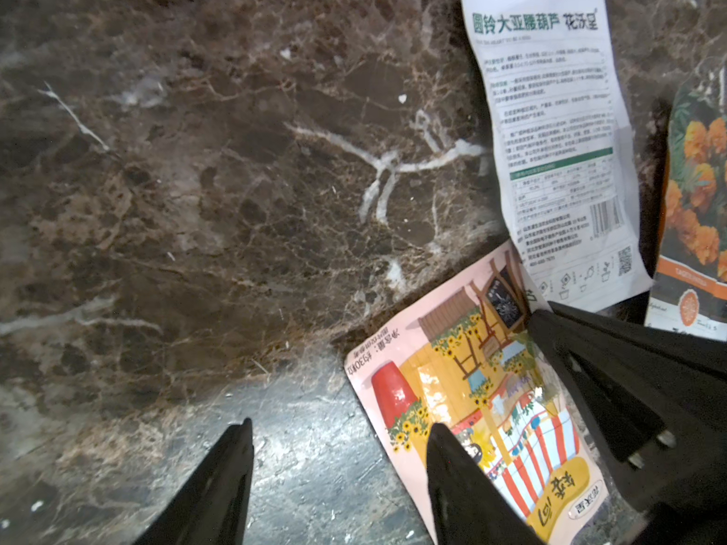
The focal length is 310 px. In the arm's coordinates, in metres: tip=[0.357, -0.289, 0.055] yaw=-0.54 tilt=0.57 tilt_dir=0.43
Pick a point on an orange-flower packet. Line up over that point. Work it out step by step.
Orange-flower packet: at (689, 228)
Going straight down, the gripper lands at: (303, 390)
Offset right in the picture ≈ 0.274 m
Offset up in the picture ≈ 0.071 m
Picture right, in the arm's axes = (cos(yaw), sin(yaw)) = (cos(-0.54), sin(-0.54)) = (0.858, -0.514)
Picture up, in the arm's axes = (-sin(yaw), cos(yaw)) = (0.514, 0.858)
Move = offset right × picture right + offset up × picture up = 0.274 × (0.858, -0.514) + 0.071 × (0.514, 0.858) = (0.272, -0.080) m
New position = tip + move = (0.357, -0.289) + (0.272, -0.080) = (0.629, -0.369) m
Distance to move = √(0.272² + (-0.080)²) = 0.284 m
Lined up to begin with (within 0.02 m)? 0.284 ≥ 0.02, so no
